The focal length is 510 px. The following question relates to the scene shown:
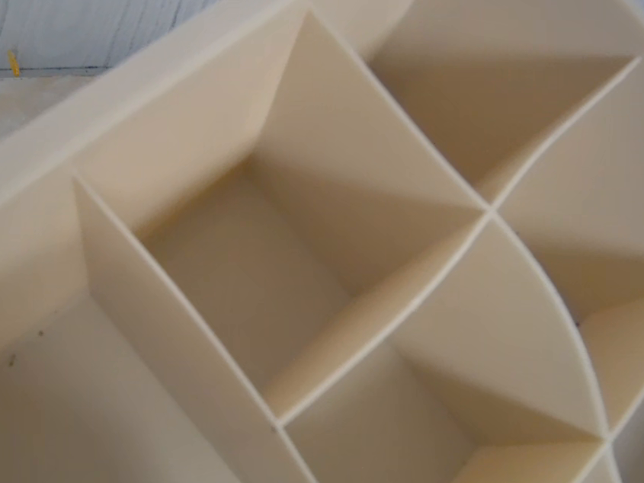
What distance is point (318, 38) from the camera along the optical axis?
0.348ft

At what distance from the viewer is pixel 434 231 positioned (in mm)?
117

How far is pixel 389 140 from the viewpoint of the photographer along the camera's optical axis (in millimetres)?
110

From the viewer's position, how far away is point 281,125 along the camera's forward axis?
4.76 inches

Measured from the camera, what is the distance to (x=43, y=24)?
1.144 feet

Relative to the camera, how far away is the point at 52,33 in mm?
356

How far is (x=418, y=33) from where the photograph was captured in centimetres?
13.7

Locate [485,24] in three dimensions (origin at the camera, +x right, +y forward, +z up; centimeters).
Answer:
(3.2, 13.0, 4.3)

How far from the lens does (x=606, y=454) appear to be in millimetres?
130

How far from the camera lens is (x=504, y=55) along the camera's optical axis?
5.19 inches
